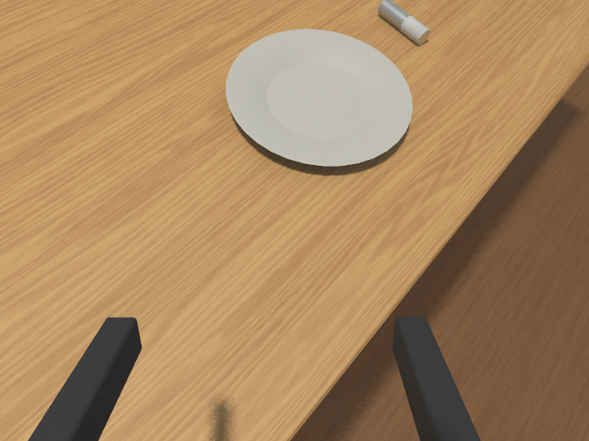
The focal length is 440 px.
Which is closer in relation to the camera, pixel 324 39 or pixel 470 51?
pixel 324 39

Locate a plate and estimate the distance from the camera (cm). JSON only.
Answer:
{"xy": [319, 97], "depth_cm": 43.0}

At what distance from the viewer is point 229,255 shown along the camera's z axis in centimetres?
34.1

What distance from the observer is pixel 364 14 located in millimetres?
509

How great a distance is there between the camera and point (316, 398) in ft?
0.970

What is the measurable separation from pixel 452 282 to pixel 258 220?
86.9 cm

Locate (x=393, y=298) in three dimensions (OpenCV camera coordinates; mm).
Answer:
(76, 60, 337)

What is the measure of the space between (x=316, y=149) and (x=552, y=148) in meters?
1.261

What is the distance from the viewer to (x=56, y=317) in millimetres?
305

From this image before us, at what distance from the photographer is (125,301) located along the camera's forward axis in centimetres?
31.5

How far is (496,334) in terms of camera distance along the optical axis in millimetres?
1044

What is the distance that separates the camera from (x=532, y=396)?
0.980 metres

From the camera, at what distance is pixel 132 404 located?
0.928 ft

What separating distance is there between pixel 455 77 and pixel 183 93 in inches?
11.20

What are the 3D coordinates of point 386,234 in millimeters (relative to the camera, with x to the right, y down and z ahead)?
(76, 12, 364)

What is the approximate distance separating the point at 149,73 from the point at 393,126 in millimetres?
241

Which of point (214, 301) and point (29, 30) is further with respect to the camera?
point (29, 30)

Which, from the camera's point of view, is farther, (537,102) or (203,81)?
(537,102)

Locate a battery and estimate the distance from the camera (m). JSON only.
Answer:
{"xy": [403, 21], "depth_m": 0.485}
